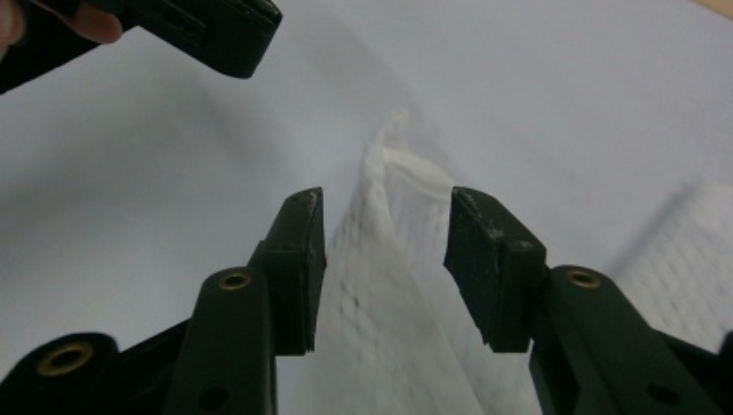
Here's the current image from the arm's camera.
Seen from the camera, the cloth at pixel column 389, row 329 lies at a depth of 0.159m.
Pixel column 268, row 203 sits 0.201m from the camera.
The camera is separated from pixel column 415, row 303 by 0.162m.
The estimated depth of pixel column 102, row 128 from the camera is 0.261m.
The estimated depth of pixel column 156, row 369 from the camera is 0.060m.
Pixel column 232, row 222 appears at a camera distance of 0.200m.
